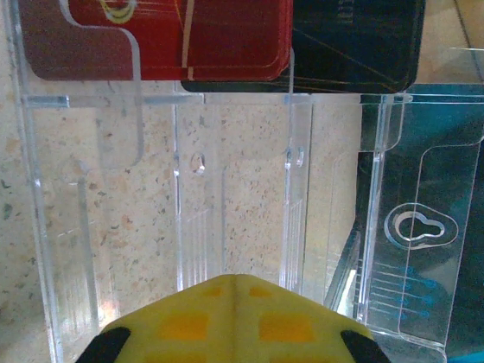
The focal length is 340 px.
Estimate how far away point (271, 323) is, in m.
0.068
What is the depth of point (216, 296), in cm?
7.6
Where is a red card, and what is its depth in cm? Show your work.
Position in the image: (205, 20)
Opposite edges: (75, 21), (290, 21)
Apparent size = 290 - 75 = 215 px
Actual size: about 4.4 cm
Depth = focal length * actual size / apparent size = 340 * 4.4 / 215 = 7.0 cm
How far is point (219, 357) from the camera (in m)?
0.054
